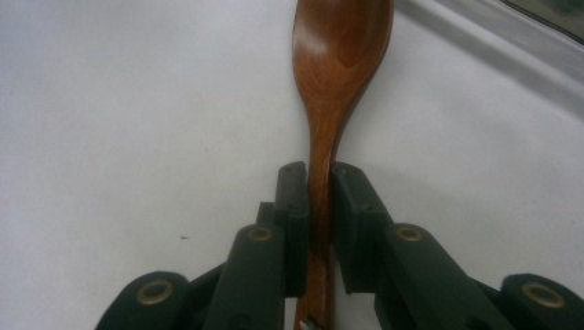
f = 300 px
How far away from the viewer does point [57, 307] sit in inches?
4.8 inches
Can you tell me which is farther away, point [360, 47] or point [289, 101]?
point [289, 101]
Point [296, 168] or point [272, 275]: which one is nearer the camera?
point [272, 275]
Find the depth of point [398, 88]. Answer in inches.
4.6 inches
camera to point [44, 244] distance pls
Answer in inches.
5.1 inches
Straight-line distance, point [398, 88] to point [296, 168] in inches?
2.2 inches
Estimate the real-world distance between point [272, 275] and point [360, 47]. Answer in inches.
2.8 inches
